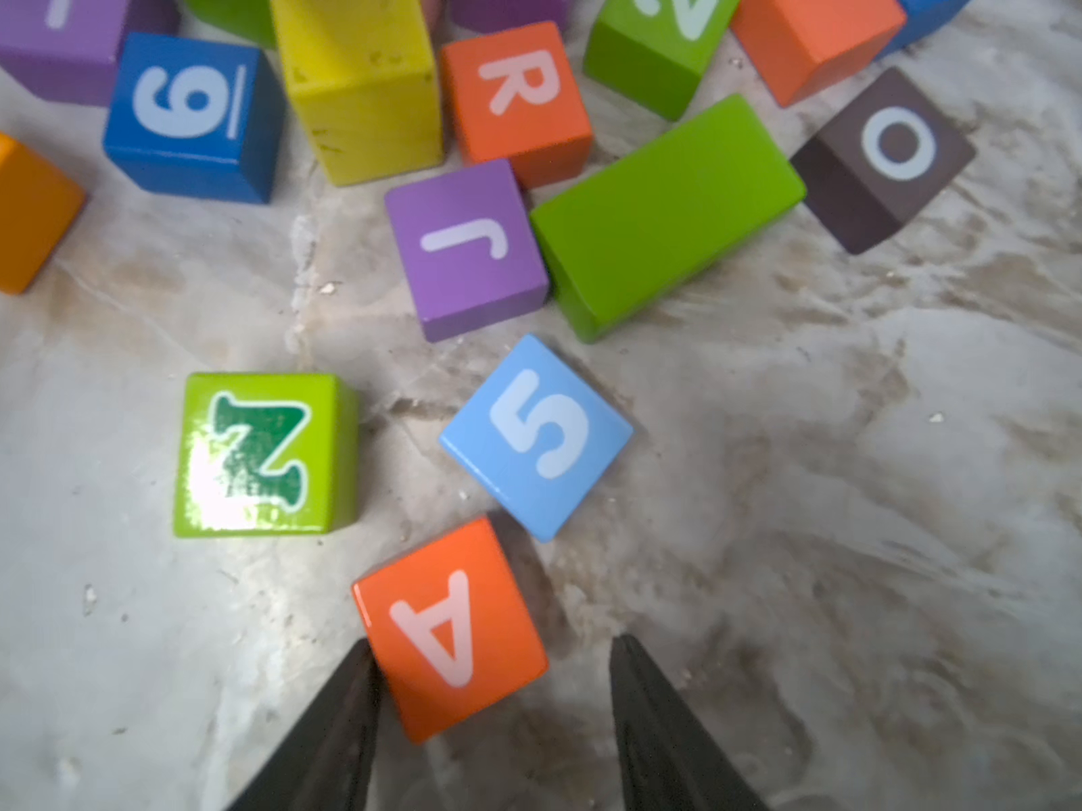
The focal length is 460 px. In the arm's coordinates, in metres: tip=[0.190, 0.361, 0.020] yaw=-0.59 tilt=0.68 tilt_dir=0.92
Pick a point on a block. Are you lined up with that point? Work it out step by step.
Block: pixel (450, 627)
Spot straight below the gripper: (501, 663)
Offset right in the picture ≈ -0.010 m
Offset up in the picture ≈ 0.009 m
Picture right, in the arm's axes = (cos(yaw), sin(yaw)) = (cos(-0.59), sin(-0.59)) = (0.831, -0.556)
Picture up, in the arm's axes = (-sin(yaw), cos(yaw)) = (0.556, 0.831)
Move = offset right × picture right + offset up × picture up = -0.010 × (0.831, -0.556) + 0.009 × (0.556, 0.831) = (-0.003, 0.013) m
Target = tip + move = (0.190, 0.361) + (-0.003, 0.013) = (0.187, 0.374) m
Length of the move = √((-0.003)² + 0.013²) = 0.013 m
Lined up (within 0.02 m)? 0.013 < 0.02, so yes
